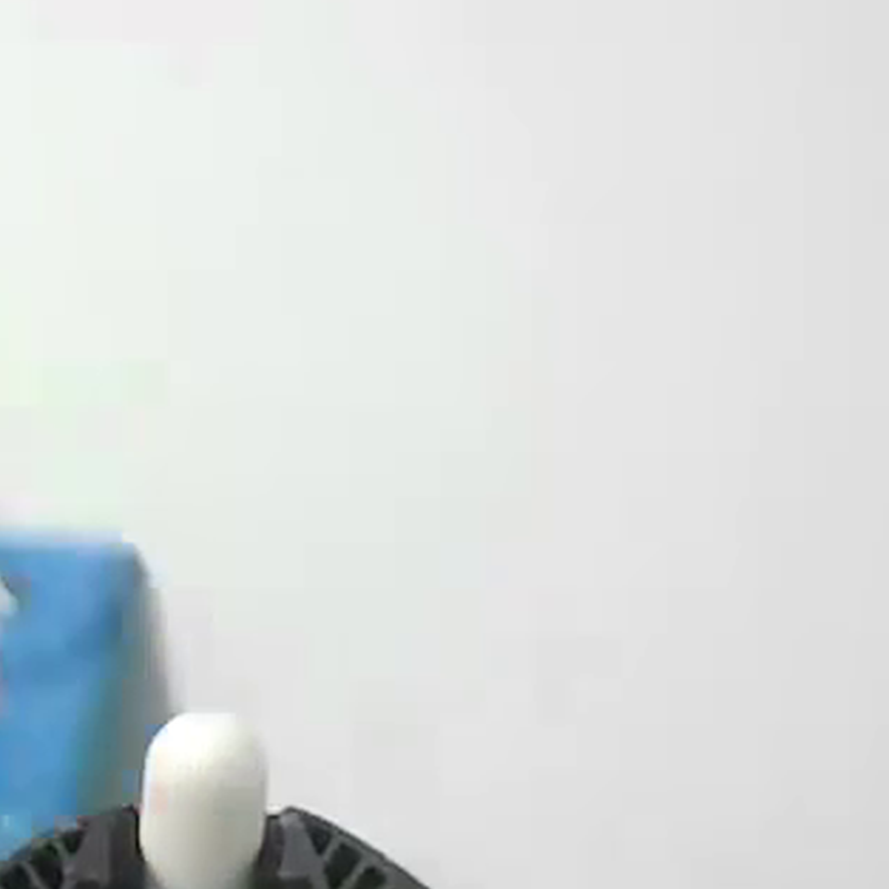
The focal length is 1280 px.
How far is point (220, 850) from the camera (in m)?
0.119
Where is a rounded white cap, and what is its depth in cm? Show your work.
Position in the image: (205, 759)
Endpoints: (144, 804), (263, 815)
Size in the image = √((263 − 144)² + (815 − 804)²) = 120 px
Real size ≈ 1.1 cm
Depth = focal length × real size / size in the image = 1280 × 1.1 / 120 = 11.7 cm
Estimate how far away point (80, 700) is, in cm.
61.5
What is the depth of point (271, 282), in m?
0.561
